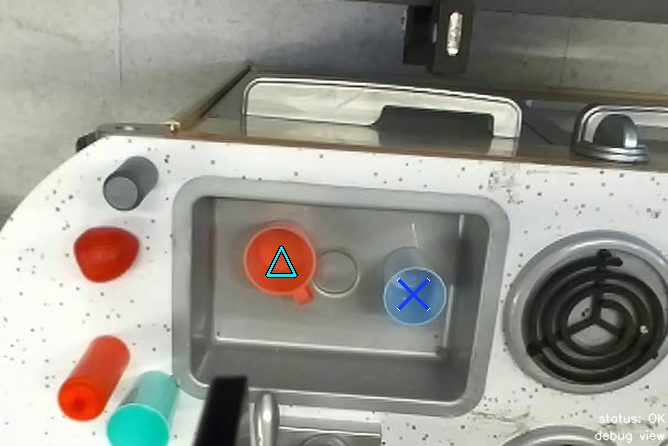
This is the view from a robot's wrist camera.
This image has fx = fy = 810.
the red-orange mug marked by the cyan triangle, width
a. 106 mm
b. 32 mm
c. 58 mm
c
